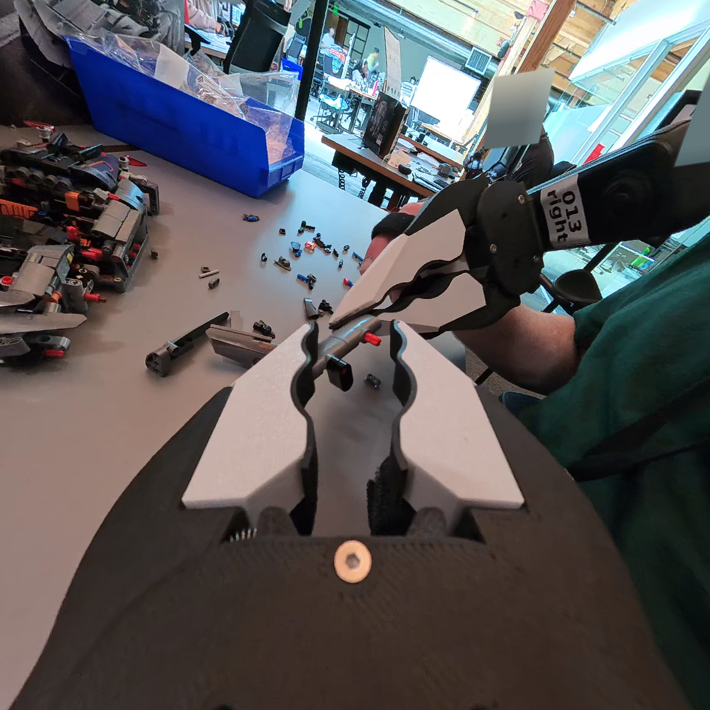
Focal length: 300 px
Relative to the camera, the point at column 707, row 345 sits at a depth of 7.5 inches.
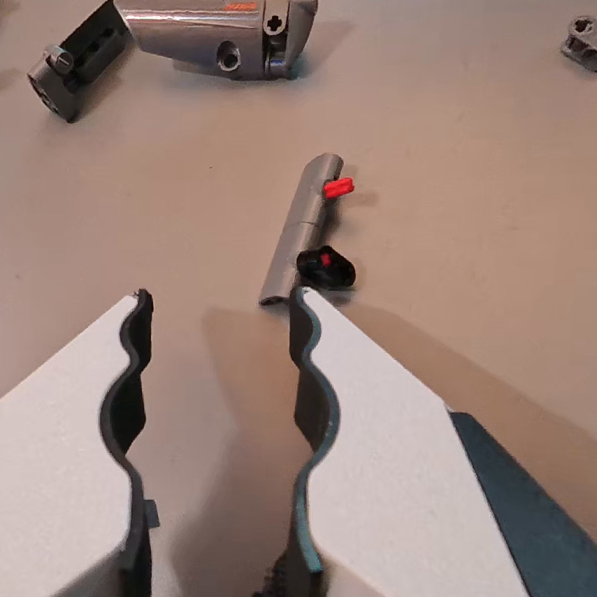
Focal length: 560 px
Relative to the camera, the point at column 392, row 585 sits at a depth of 2.6 inches.
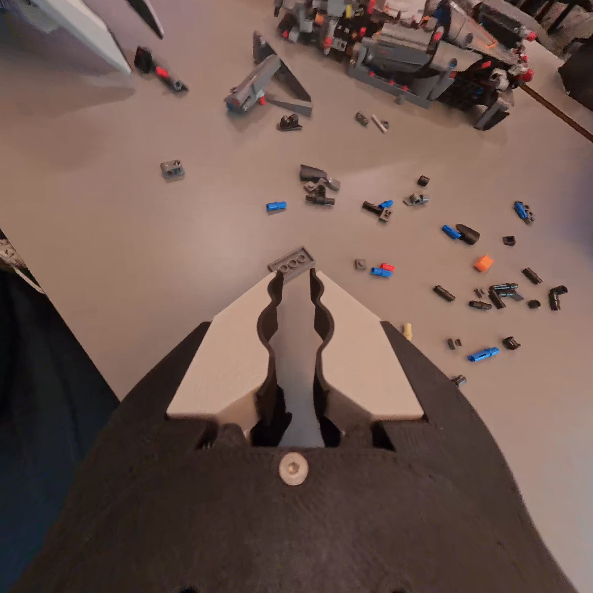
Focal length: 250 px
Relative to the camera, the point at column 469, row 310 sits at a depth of 7.7 inches.
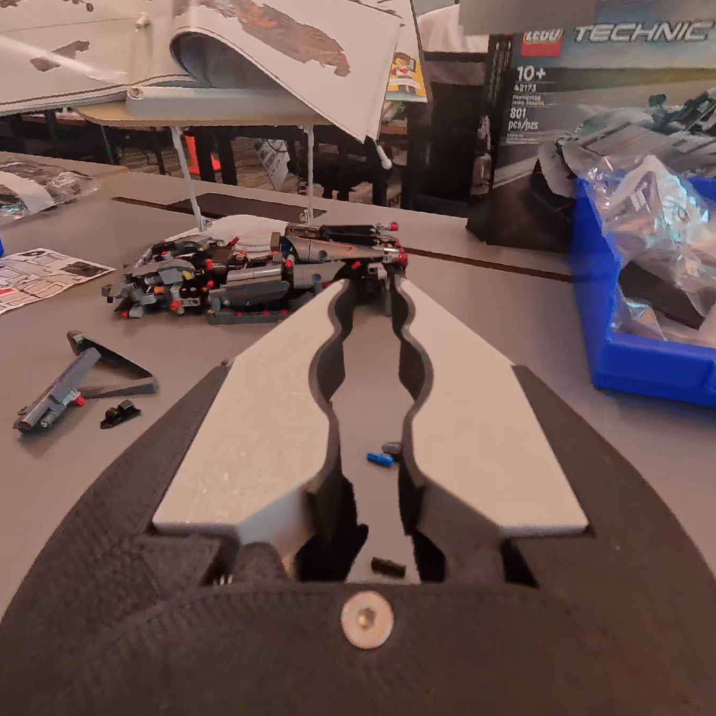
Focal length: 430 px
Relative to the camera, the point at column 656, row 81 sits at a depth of 15.6 inches.
